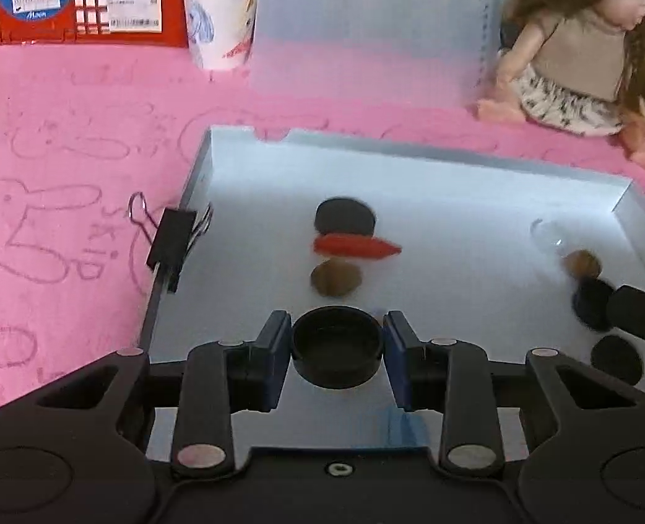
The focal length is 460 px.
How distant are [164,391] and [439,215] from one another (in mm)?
216

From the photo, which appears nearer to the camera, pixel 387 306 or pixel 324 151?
pixel 387 306

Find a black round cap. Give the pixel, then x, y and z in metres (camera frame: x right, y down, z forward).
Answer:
[338, 346], at (0.005, 0.030, 0.163)

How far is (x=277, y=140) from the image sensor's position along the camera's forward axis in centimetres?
26.7

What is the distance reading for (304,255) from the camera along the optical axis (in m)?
0.240

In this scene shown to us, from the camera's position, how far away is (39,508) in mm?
46

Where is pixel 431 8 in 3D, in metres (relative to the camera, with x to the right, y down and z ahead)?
(0.097, -0.223, 0.359)

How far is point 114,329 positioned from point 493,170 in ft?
0.787

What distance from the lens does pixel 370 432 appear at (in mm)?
182

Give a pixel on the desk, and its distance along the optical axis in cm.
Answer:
[32, 168], 26.2 cm

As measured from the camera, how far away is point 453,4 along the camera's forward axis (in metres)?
0.359

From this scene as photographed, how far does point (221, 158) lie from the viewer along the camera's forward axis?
0.266m

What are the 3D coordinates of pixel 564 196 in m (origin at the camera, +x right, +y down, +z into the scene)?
(0.171, -0.043, 0.293)

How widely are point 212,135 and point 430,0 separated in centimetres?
24.6

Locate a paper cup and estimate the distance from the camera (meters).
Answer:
[218, 12], 0.338 meters

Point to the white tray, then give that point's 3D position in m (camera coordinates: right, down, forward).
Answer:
(465, 186), at (0.092, -0.047, 0.283)

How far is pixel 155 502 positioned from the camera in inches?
2.07

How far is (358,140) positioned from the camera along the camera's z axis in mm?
269

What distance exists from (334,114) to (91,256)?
0.711 feet

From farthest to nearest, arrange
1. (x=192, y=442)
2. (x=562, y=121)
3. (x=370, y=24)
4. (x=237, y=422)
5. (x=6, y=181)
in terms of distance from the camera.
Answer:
(x=562, y=121)
(x=370, y=24)
(x=6, y=181)
(x=237, y=422)
(x=192, y=442)

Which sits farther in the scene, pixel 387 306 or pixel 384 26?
pixel 384 26
